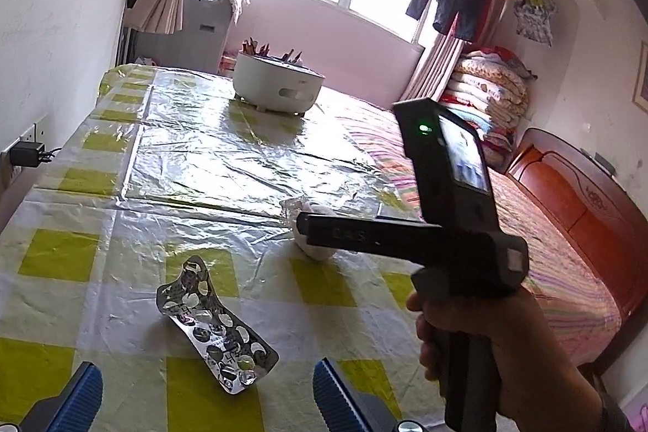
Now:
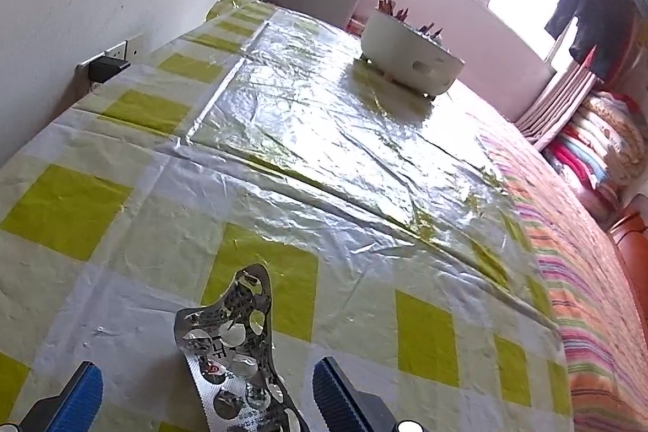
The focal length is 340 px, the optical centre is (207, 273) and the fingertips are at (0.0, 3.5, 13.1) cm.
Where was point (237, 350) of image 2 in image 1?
[196, 308]
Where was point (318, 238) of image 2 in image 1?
[227, 240]
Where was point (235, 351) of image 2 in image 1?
[195, 309]
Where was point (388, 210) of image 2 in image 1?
[273, 211]
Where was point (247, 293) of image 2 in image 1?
[192, 274]
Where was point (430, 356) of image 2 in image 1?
[327, 292]
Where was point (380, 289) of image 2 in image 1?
[278, 260]
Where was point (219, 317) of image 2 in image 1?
[180, 290]
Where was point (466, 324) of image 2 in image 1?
[352, 269]
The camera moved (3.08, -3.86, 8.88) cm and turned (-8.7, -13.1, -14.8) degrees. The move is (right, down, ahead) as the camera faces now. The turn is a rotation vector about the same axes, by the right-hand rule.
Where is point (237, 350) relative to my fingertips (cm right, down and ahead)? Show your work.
In image 1: (196, 308)
Lens distortion: small
Without the rotation = (196, 308) rotated by (8.7, 13.1, 14.8) degrees = (272, 263)
Disparity in y = 263 - 350 = -87 px
Pixels from centre = 263 - 273 = -10 px
Depth = (focal length · move down - pixels from centre · move ahead) / disparity = (340 · (-3.86) - (-10) · 8.88) / (-87) = (-1312.4 - (-88.8)) / (-87) = -1223.6 / (-87) = 14.1 cm
Right of the camera = (x - centre x) · depth / focal length = (237 - 207) · 14.1 / 340 = 1.2 cm
Down from the camera = (y - centre y) · depth / focal length = (350 - 273) · 14.1 / 340 = 3.2 cm
From the fingertips = (right, down, depth) - fingertips = (1.2, 3.2, 14.1) - (0.0, 3.5, 13.1) = (1.2, -0.3, 1.0) cm
Would closing now pinch that exact spot? maybe
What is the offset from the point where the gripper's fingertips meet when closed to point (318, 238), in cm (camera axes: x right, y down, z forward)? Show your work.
In image 1: (227, 240)
Lens distortion: small
Without the rotation = (227, 240) rotated by (8.7, 13.1, 14.8) degrees = (324, 202)
Disparity in y = 202 - 238 = -36 px
Pixels from centre = 202 - 273 = -71 px
Depth = (focal length · move down - pixels from centre · move ahead) / disparity = (340 · (-3.86) - (-71) · 8.88) / (-36) = (-1312.4 - (-630.48)) / (-36) = -681.92 / (-36) = 18.9 cm
Right of the camera ≈ 6.4 cm
Down from the camera ≈ -2.0 cm
From the fingertips = (right, down, depth) - fingertips = (6.4, -2.0, 18.9) - (0.0, 3.5, 13.1) = (6.4, -5.5, 5.8) cm
Would closing now pinch that exact spot? no
